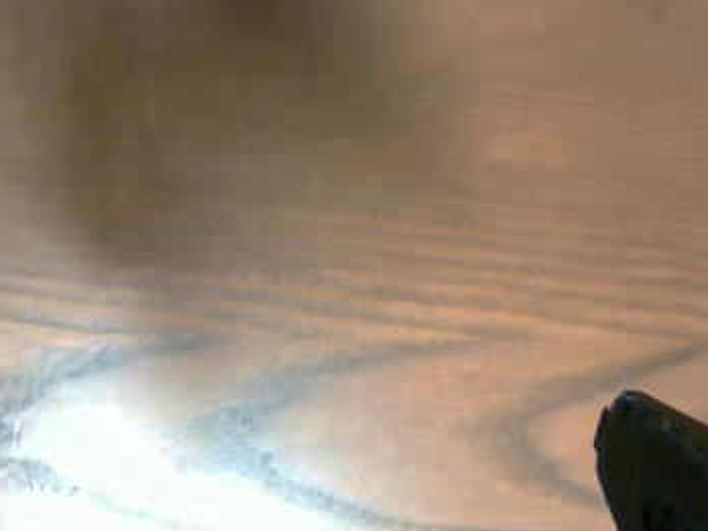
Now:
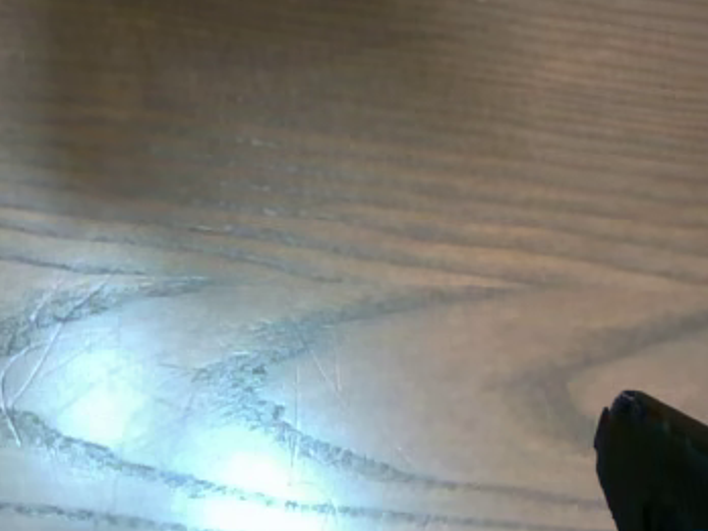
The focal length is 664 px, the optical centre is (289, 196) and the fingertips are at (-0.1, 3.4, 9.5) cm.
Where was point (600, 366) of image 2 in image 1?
[556, 411]
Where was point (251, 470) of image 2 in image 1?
[241, 515]
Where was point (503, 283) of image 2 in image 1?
[461, 336]
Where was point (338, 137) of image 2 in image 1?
[311, 210]
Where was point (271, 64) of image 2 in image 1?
[252, 150]
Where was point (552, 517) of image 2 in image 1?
out of view
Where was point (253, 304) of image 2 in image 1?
[240, 358]
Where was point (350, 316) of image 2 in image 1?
[327, 368]
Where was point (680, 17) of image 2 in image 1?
[595, 105]
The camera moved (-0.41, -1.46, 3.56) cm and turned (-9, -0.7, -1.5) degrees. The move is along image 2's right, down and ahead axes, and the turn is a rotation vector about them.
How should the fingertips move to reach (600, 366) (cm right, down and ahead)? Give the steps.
Match in image 1: (556, 411)
Lens distortion: small
Without the rotation = (556, 411) rotated by (9, 0.7, 1.5) degrees = (551, 308)
Disparity in y = 308 - 366 = -58 px
Pixels from centre = 308 - 196 = 112 px
Depth = (focal length * move down - pixels from centre * move ahead) / disparity = (664 * (-1.46) - 112 * 3.56) / (-58) = (-969.44 - 398.72) / (-58) = -1368.16 / (-58) = 23.6 cm
Right of the camera: about 11.2 cm
Down from the camera: about 6.1 cm
Offset = (right, down, depth) - fingertips = (11.2, 6.1, 23.6) - (-0.1, 3.4, 9.5) = (11.3, 2.7, 14.1) cm
Between the fingers? no
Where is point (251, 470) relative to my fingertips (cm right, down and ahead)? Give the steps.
Match in image 1: (241, 515)
Lens distortion: small
Without the rotation = (241, 515) rotated by (9, 0.7, 1.5) degrees = (245, 393)
Disparity in y = 393 - 470 = -77 px
Pixels from centre = 393 - 196 = 197 px
Depth = (focal length * move down - pixels from centre * move ahead) / disparity = (664 * (-1.46) - 197 * 3.56) / (-77) = (-969.44 - 701.32) / (-77) = -1670.76 / (-77) = 21.7 cm
Right of the camera = (x - centre x) * depth / focal length = (251 - 289) * 21.7 / 664 = -1.2 cm
Down from the camera = (y - centre y) * depth / focal length = (470 - 196) * 21.7 / 664 = 9.0 cm
Offset = (right, down, depth) - fingertips = (-1.2, 9.0, 21.7) - (-0.1, 3.4, 9.5) = (-1.1, 5.6, 12.2) cm
Between the fingers? no
